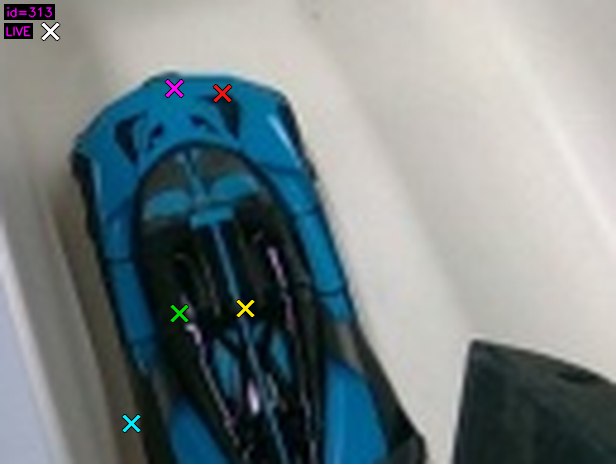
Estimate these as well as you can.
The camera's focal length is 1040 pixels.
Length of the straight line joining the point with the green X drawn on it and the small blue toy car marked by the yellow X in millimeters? It comes to 18 mm.
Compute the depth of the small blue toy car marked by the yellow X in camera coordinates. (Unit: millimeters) Estimated at 279 mm.
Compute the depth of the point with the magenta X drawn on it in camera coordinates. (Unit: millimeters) 325 mm.
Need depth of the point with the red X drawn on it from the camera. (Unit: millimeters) Looks like 324 mm.
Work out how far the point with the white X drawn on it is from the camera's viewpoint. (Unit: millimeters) Maybe 344 mm.
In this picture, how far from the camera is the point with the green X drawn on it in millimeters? That's 279 mm.
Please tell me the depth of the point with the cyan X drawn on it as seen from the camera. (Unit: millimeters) The depth is 294 mm.
